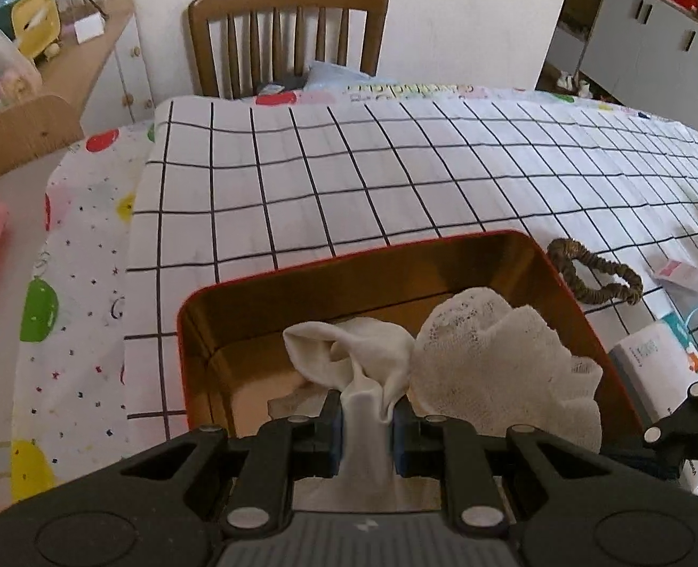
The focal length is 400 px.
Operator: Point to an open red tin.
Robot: [200, 334]
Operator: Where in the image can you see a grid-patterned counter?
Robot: [370, 163]
